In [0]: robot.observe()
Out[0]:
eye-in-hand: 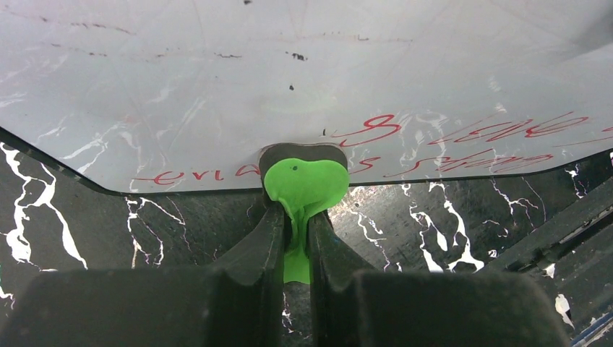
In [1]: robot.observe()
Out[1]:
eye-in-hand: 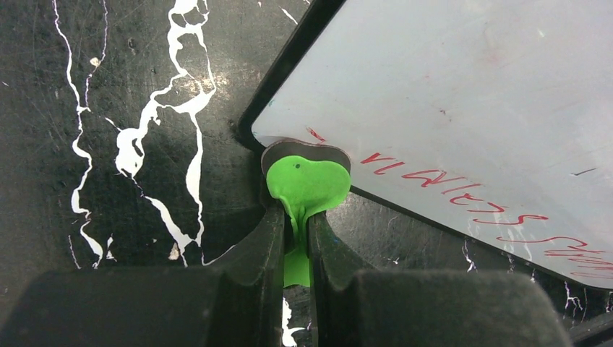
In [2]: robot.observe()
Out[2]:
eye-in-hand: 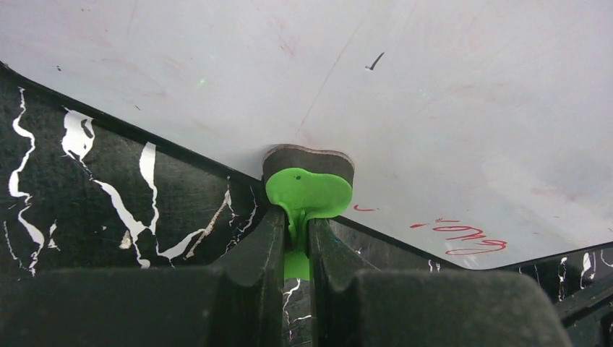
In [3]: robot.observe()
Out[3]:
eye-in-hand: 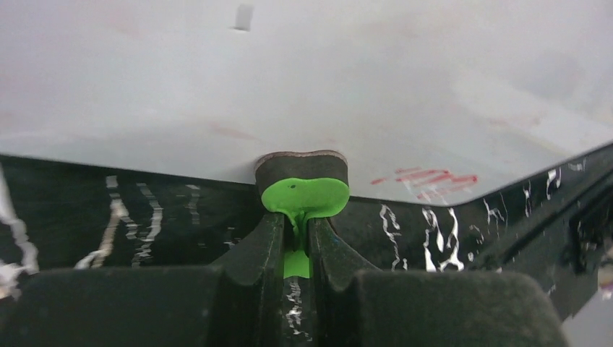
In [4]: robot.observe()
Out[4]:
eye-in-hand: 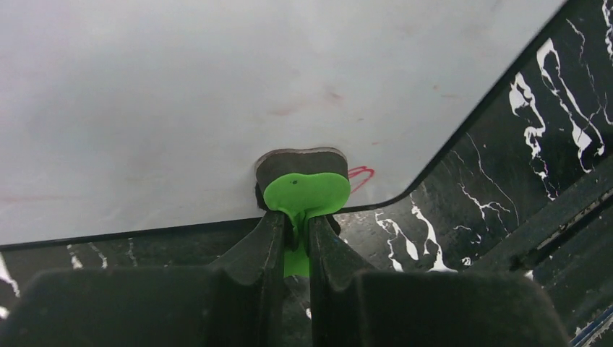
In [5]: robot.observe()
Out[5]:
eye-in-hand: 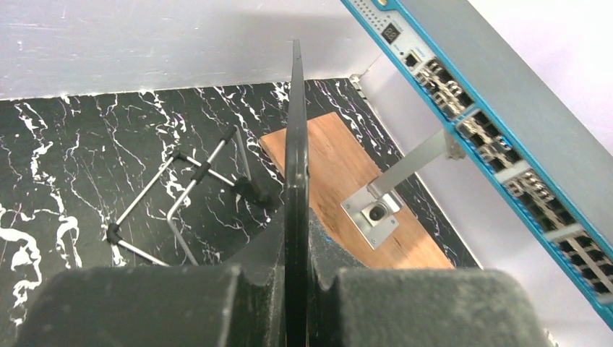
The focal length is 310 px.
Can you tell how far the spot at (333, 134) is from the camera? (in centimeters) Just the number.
64.9
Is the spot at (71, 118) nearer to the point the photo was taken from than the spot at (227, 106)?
Yes.
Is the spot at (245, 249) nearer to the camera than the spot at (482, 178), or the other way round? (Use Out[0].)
spot at (245, 249)
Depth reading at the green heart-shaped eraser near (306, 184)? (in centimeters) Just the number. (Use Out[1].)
12.1
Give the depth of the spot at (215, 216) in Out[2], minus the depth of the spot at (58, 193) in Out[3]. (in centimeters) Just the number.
3.2
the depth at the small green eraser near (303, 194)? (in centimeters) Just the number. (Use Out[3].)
12.3
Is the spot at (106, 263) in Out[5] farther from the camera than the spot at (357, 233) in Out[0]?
Yes.
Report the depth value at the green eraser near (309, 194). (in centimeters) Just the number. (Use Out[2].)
12.1
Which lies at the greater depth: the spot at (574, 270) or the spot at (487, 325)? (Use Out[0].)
spot at (574, 270)
